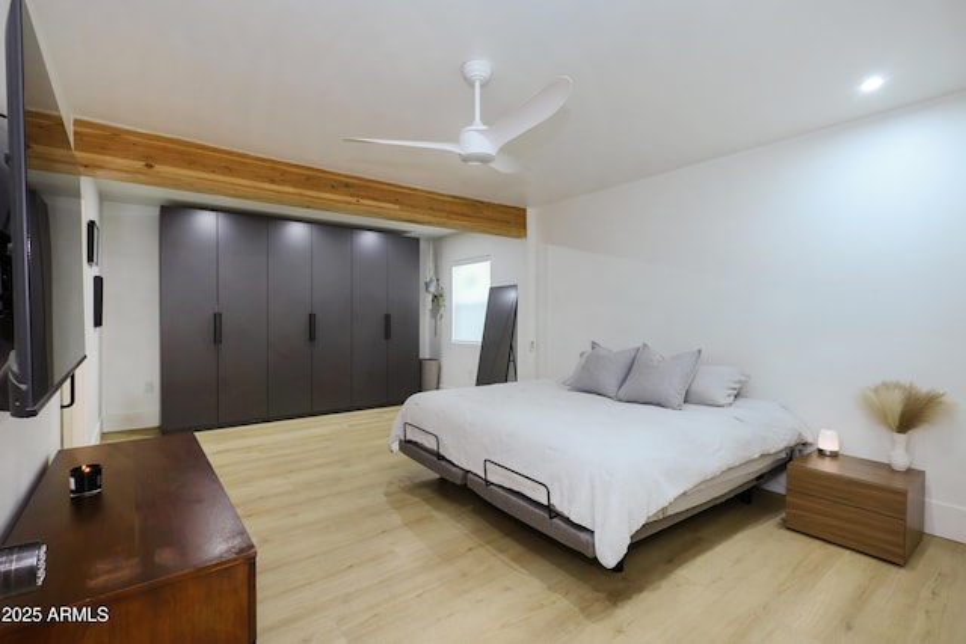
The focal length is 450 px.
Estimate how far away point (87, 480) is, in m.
1.549
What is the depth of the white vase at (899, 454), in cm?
263.3
